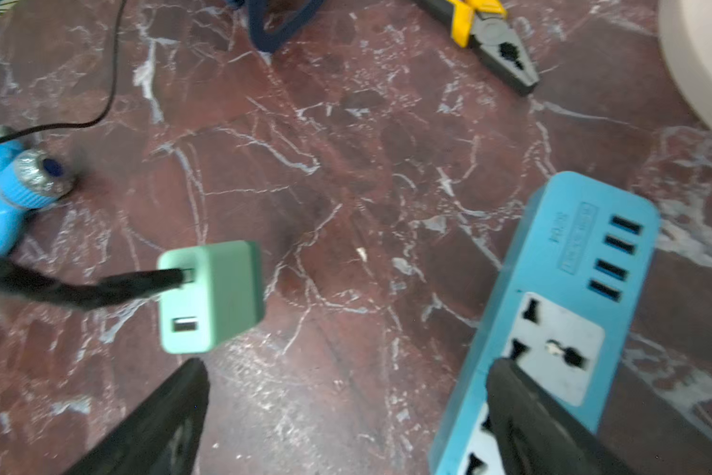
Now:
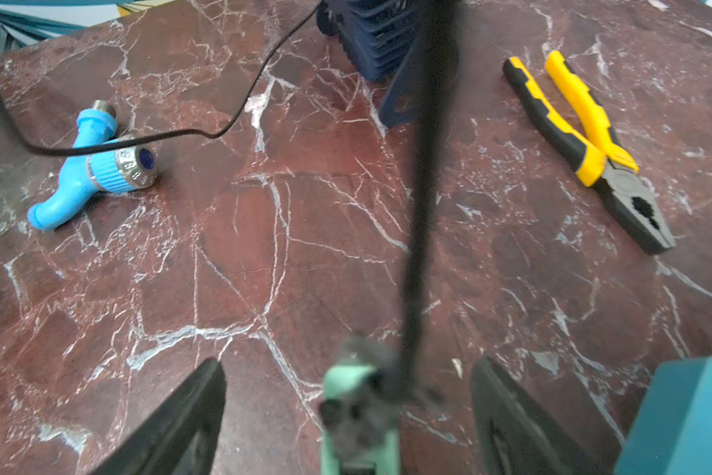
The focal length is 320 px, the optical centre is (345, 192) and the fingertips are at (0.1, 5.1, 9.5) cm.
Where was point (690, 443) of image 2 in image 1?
[529, 253]
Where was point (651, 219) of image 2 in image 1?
[517, 61]
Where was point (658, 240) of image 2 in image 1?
[523, 80]
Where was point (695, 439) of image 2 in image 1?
[534, 248]
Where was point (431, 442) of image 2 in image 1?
[348, 318]
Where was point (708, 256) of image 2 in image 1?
[579, 78]
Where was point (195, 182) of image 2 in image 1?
[110, 172]
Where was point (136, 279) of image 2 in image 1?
[87, 273]
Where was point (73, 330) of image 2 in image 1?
[51, 330]
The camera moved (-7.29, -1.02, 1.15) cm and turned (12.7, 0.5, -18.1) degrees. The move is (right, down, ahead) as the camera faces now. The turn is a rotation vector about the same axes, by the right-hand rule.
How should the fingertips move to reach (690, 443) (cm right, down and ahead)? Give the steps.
Same point in image 1: (529, 253)
Lens distortion: small
Corrected for the turn = (529, 253) rotated by (-12.7, -0.5, 18.1) degrees = (500, 390)
Shift in x = 500 - 690 = -190 px
Pixels from centre = 500 - 345 = 155 px
Depth = (focal length * move right - pixels from centre * move ahead) / shift = (320 * (-7.29) - 155 * 1.15) / (-190) = (-2332.8 - 178.25) / (-190) = -2511.05 / (-190) = 13.2 cm
Right of the camera ≈ 14.3 cm
Down from the camera ≈ 9.7 cm
From the fingertips = (right, down, depth) - fingertips = (14.3, 9.7, 13.2) - (0.1, 5.1, 9.5) = (14.2, 4.6, 3.7) cm
Is that point where the fingertips would close? no
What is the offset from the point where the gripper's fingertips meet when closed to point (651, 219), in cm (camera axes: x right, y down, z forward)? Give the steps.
Same point in image 1: (517, 61)
Lens distortion: small
Corrected for the turn = (517, 61) rotated by (-12.7, -0.5, 18.1) degrees = (526, 193)
Shift in x = 526 - 651 = -125 px
Pixels from centre = 526 - 345 = 181 px
Depth = (focal length * move right - pixels from centre * move ahead) / shift = (320 * (-7.29) - 181 * 1.15) / (-125) = (-2332.8 - 208.15) / (-125) = -2540.95 / (-125) = 20.3 cm
Right of the camera = (x - centre x) * depth / focal length = (651 - 345) * 20.3 / 320 = 19.4 cm
Down from the camera = (y - centre y) * depth / focal length = (219 - 192) * 20.3 / 320 = 1.7 cm
From the fingertips = (right, down, depth) - fingertips = (19.4, 1.7, 20.3) - (0.1, 5.1, 9.5) = (19.3, -3.4, 10.8) cm
Is that point where the fingertips would close? no
